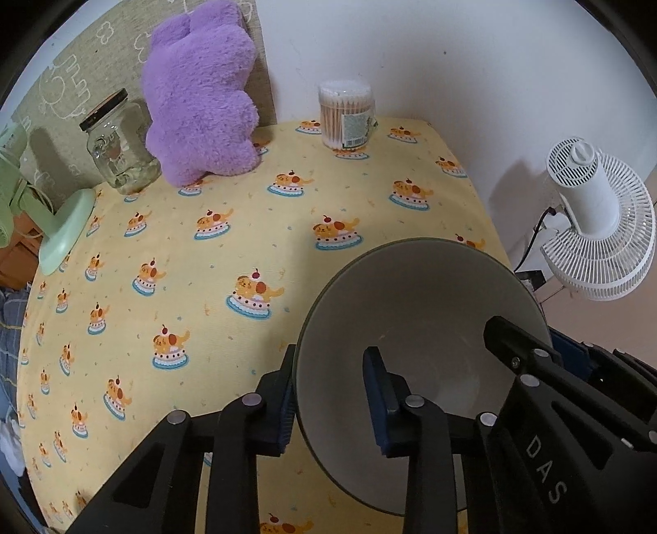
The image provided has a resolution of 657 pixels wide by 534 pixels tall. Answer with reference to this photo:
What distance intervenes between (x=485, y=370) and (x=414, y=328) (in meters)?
0.052

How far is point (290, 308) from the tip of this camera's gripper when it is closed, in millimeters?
57

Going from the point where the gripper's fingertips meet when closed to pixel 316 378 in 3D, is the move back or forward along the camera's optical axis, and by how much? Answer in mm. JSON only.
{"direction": "back", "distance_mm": 30}

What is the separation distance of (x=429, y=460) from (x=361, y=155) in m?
0.269

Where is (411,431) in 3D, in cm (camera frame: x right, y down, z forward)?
(2.5, 4.5, 6.6)

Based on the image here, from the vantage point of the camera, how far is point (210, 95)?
0.528 ft

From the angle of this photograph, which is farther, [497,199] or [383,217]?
[497,199]

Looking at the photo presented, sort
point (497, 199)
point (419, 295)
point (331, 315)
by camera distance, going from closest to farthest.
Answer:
point (331, 315) < point (419, 295) < point (497, 199)

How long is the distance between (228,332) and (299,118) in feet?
0.945

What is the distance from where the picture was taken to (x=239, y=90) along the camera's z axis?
17.7cm

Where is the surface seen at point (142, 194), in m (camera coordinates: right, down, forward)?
(-0.245, -0.120, 0.245)

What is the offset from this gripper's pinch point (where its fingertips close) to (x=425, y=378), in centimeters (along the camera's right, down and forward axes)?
(5.6, 2.0, 0.6)

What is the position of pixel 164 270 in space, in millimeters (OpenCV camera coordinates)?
(-152, -15, 194)

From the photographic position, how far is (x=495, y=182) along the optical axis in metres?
0.412

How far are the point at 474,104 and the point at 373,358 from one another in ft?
1.315

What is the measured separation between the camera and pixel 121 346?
164 mm

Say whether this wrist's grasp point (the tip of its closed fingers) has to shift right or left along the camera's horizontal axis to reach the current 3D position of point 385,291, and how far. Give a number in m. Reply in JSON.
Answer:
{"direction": "right", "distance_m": 0.028}

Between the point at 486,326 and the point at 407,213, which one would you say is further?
the point at 407,213

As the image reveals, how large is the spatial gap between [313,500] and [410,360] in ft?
0.369

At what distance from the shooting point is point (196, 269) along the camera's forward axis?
0.632 ft

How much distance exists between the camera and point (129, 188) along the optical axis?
23.8cm

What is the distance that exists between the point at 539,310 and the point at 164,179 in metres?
0.389

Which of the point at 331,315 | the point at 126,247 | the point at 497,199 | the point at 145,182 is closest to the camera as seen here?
the point at 331,315

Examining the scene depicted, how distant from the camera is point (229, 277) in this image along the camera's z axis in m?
0.188

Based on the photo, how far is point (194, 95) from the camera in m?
0.154

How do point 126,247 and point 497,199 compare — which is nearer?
point 126,247

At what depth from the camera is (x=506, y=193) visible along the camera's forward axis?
1.443 feet
